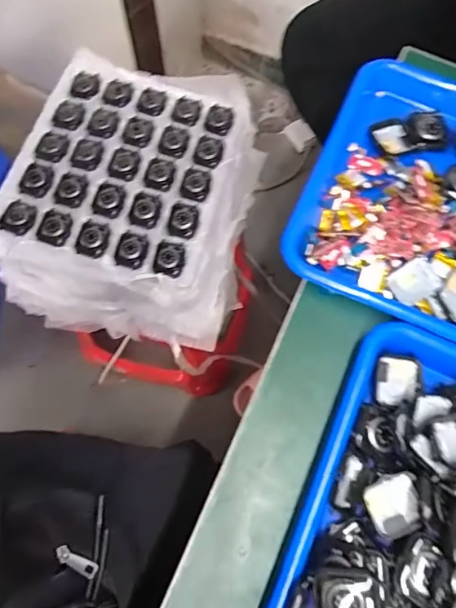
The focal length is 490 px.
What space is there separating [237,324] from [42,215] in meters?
0.632

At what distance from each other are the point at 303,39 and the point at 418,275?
0.508 metres

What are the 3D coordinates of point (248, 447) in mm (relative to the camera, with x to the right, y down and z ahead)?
(17, 116, 400)

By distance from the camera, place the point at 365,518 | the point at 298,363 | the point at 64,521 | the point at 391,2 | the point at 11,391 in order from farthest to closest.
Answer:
the point at 11,391 → the point at 391,2 → the point at 64,521 → the point at 298,363 → the point at 365,518

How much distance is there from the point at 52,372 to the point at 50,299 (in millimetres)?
525

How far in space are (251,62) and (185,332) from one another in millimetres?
973

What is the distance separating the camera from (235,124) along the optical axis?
67.5 cm

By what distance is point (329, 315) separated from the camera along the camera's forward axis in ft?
1.340

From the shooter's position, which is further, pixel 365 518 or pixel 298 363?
pixel 298 363

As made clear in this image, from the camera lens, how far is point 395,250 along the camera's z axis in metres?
0.407

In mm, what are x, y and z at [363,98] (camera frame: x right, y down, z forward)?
(136, -208, 479)

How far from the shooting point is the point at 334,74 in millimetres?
686

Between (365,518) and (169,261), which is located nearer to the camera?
(365,518)

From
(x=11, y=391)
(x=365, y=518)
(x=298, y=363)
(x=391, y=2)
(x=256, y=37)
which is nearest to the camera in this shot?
(x=365, y=518)

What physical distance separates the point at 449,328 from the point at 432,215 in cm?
10.3

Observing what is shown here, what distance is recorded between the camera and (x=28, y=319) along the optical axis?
1096mm

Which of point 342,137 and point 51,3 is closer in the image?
point 342,137

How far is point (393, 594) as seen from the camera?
0.332 m

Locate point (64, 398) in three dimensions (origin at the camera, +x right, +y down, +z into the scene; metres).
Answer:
(-0.365, 0.212, 1.119)

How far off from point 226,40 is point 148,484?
45.80 inches

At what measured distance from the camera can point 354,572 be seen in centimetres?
32.5

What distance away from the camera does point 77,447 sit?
0.587 metres

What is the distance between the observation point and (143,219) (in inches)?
23.95
